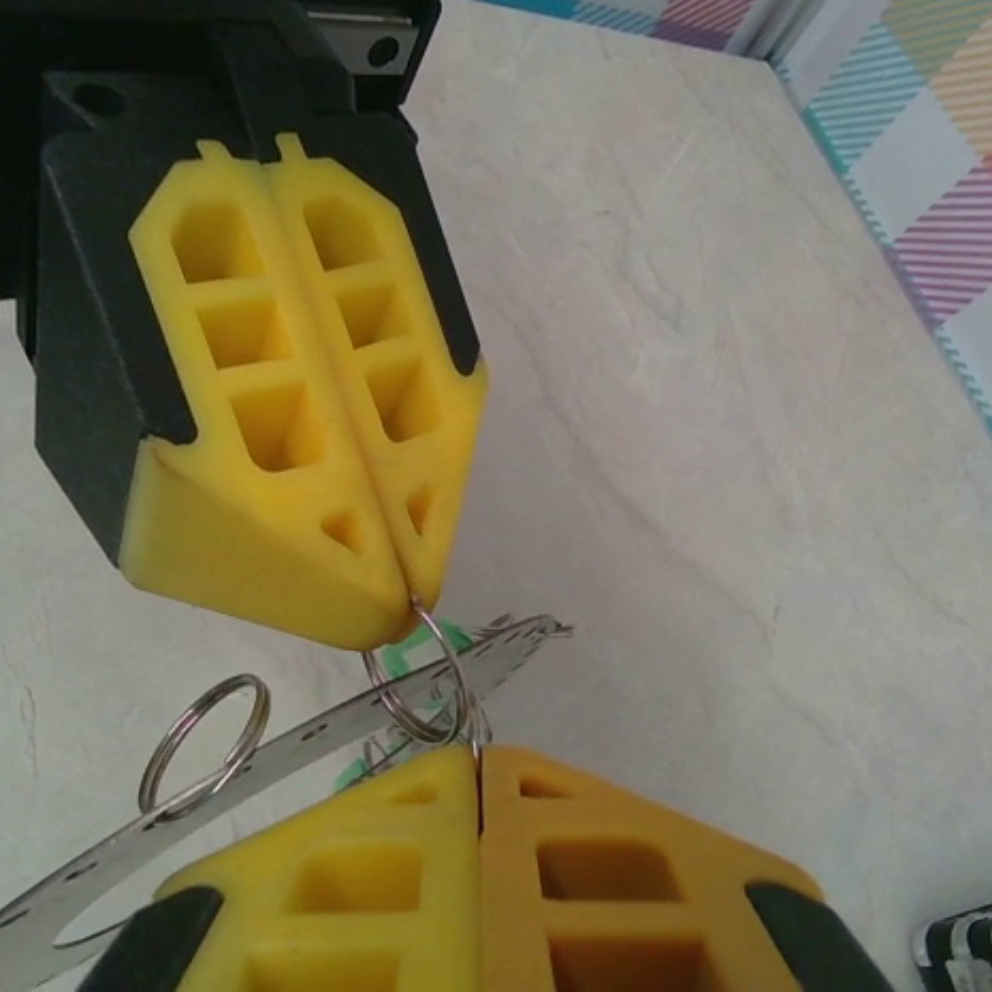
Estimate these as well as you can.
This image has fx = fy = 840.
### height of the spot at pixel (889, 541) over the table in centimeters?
0.0

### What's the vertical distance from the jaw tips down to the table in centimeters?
24.7

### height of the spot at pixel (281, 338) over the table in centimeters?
25.5

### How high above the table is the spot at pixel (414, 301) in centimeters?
25.5

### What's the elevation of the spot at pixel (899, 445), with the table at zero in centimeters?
0.0

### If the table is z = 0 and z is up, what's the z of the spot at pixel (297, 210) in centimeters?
26.1

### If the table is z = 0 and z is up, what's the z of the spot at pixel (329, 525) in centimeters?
24.6

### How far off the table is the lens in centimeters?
33.8

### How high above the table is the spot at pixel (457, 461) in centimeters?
24.7

